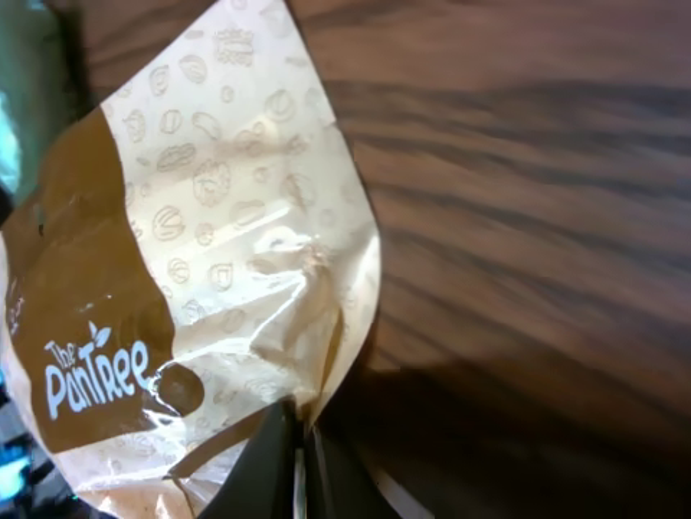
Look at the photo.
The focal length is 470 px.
How far back from the lens is the bag at (195, 274)?
Answer:
approx. 9 cm
The point at (222, 169) further away than the point at (452, 228)? Write 1 for yes and 0 for no.
Answer:
1
Nearer to camera: the point at (398, 20), or the point at (389, 394)?
Answer:
the point at (398, 20)
